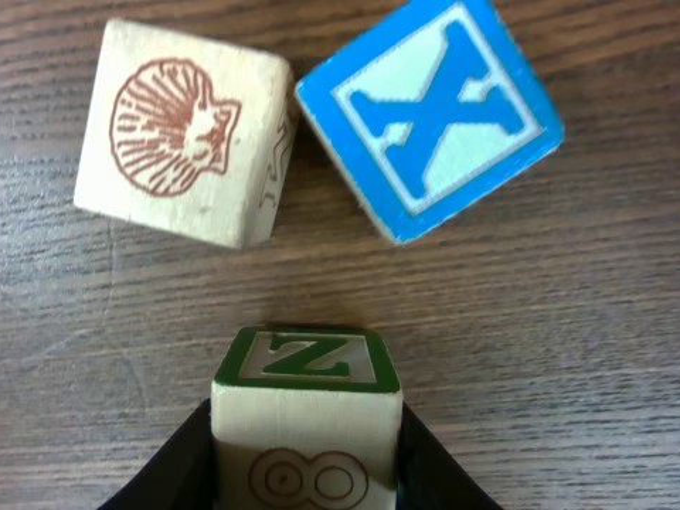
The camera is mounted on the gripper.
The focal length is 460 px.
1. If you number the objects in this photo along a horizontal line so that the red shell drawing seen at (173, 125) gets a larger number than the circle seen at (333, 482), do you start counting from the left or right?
right
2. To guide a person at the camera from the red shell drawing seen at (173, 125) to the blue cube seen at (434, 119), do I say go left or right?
right
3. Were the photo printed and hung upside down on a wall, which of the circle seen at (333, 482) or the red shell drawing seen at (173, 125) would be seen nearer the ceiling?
the circle
